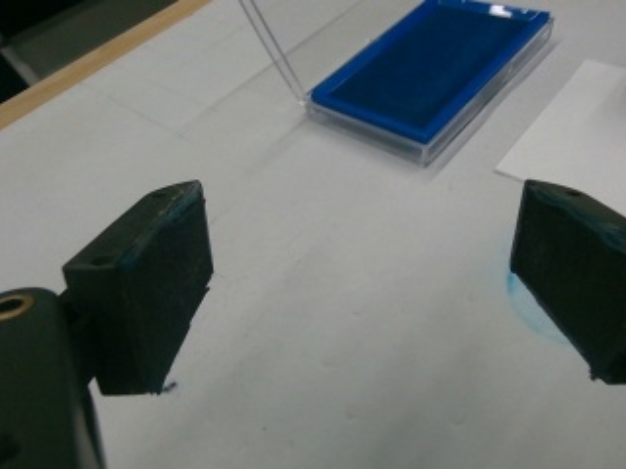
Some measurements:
**Question:** How much distance separates the camera from the point at 615,155?
1: 19.0 centimeters 2: 9.9 centimeters 3: 36.5 centimeters
**Answer:** 1: 19.0 centimeters

**Question:** is the point at 239,63 behind the point at 486,204 depth-wise
1: No 2: Yes
**Answer:** 2: Yes

**Question:** How far from the camera would you say the point at 294,102 is?
1: 47.8 centimeters 2: 16.2 centimeters 3: 27.9 centimeters
**Answer:** 3: 27.9 centimeters

**Question:** How far does the camera sit from the point at 382,161?
1: 139.3 centimeters 2: 75.8 centimeters 3: 22.5 centimeters 4: 41.3 centimeters
**Answer:** 3: 22.5 centimeters

